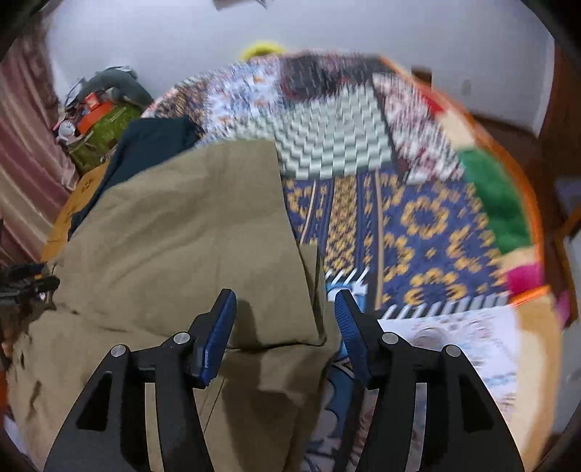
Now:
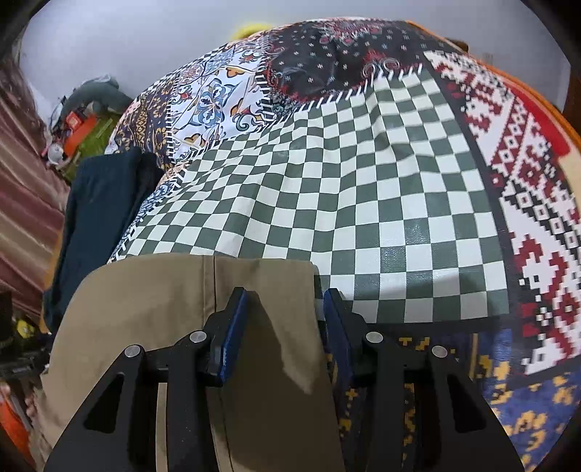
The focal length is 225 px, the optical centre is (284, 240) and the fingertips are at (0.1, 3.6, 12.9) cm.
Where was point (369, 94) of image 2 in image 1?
[337, 98]
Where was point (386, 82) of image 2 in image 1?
[347, 92]
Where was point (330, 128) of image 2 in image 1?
[315, 115]
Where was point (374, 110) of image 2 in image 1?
[338, 106]
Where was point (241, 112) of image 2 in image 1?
[262, 104]
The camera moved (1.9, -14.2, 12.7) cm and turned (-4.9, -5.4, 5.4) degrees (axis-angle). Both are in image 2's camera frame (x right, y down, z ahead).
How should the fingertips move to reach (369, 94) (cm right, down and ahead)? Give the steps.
Match in image 1: (337, 98)
Lens distortion: too large to triangulate
Depth by eye ≈ 15.7 cm
Right of the camera ≈ 7.5 cm
Down from the camera ≈ -12.9 cm
Offset = (right, down, depth) - fingertips = (7.5, -12.9, 15.7) - (0.1, 3.6, 12.9) = (7.4, -16.5, 2.8) cm
Is that point where the fingertips would close? no
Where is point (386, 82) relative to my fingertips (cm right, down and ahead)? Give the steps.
Match in image 1: (347, 92)
Lens distortion: too large to triangulate
Depth by eye ≈ 14.6 cm
Right of the camera ≈ 9.0 cm
Down from the camera ≈ -13.9 cm
Offset = (right, down, depth) - fingertips = (9.0, -13.9, 14.6) - (0.1, 3.6, 12.9) = (8.9, -17.5, 1.7) cm
Is that point where the fingertips would close? no
